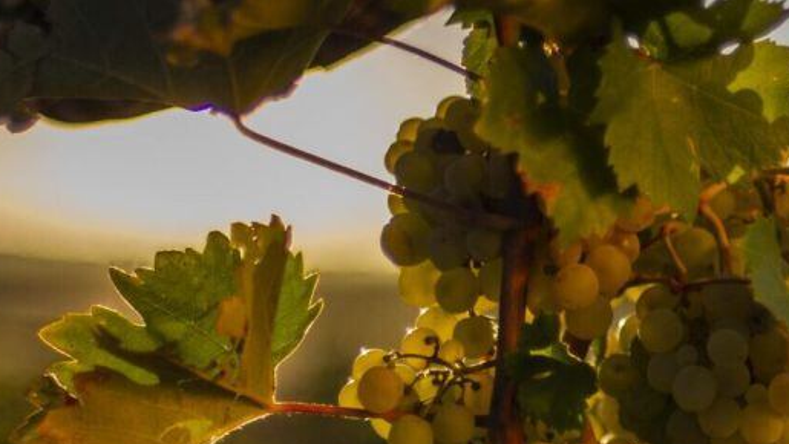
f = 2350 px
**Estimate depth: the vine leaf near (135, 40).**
From where the picture was taken, the vine leaf near (135, 40) is about 0.713m away.

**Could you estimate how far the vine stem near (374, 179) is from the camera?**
The vine stem near (374, 179) lies at roughly 0.736m from the camera.

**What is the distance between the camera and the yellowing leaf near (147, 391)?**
The yellowing leaf near (147, 391) appears at a camera distance of 0.777m.

